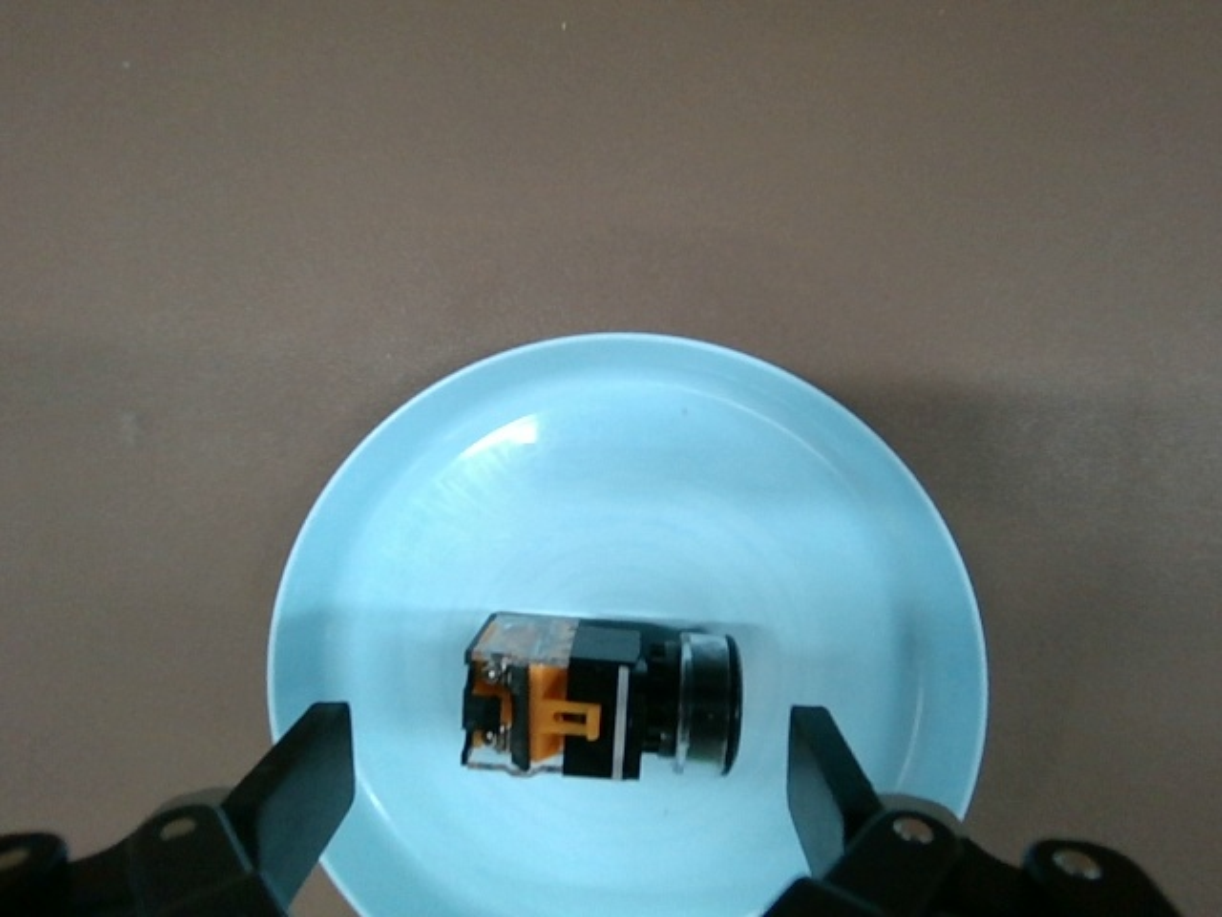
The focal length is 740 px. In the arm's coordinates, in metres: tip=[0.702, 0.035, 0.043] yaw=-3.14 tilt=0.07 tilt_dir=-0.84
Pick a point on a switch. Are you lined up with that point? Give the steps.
Switch: at (596, 700)
Going straight down, the gripper lands at: (576, 727)
Error right in the picture ≈ 0.005 m
Error up in the picture ≈ 0.007 m
Picture right, in the arm's axes = (cos(yaw), sin(yaw)) = (cos(-3.14), sin(-3.14)) = (-1.000, -0.002)
Picture up, in the arm's axes = (-sin(yaw), cos(yaw)) = (0.002, -1.000)
Move = error right · picture right + error up · picture up = 0.005 · (-1.000, -0.002) + 0.007 · (0.002, -1.000) = (-0.005, -0.007) m
Goal = tip + move = (0.702, 0.035) + (-0.005, -0.007) = (0.697, 0.028) m
Length of the move = √((-0.005)² + (-0.007)²) = 0.009 m
Lined up (within 0.02 m)? 0.009 < 0.02, so yes
